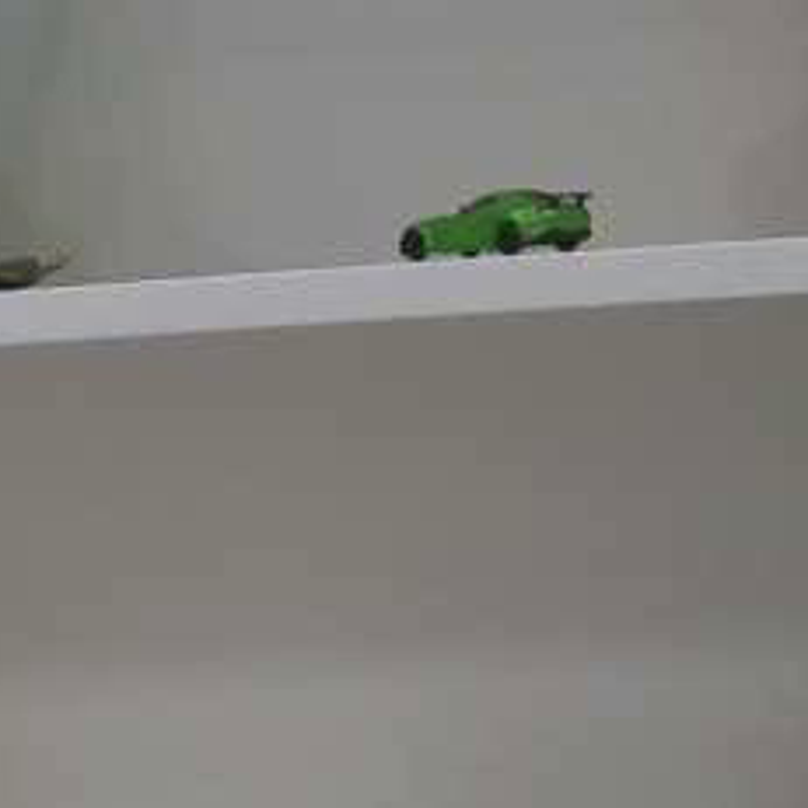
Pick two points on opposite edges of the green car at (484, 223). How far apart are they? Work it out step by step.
Physical size ≈ 7.3 cm
Opposite edges: (409, 229), (591, 216)
Apparent size = √((591 − 409)² + (229 − 216)²) = 182 px
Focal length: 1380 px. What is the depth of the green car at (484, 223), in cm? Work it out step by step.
Depth = focal length × physical size ÷ apparent size = 1380 × 7.3 ÷ 182 = 55.4 cm
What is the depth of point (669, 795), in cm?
74.4
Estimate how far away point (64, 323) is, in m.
0.472
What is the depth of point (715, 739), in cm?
73.6
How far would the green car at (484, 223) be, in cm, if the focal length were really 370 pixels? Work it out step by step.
Depth = focal length × physical size ÷ apparent size = 370 × 7.3 ÷ 182 = 14.8 cm
